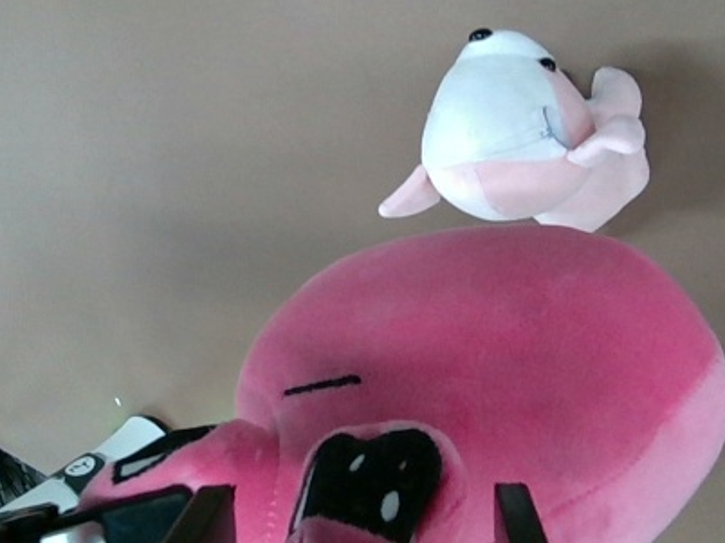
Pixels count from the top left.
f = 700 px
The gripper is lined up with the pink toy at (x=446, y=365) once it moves two centimetres right and three centimetres up.
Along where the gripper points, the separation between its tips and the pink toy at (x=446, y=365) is three centimetres.
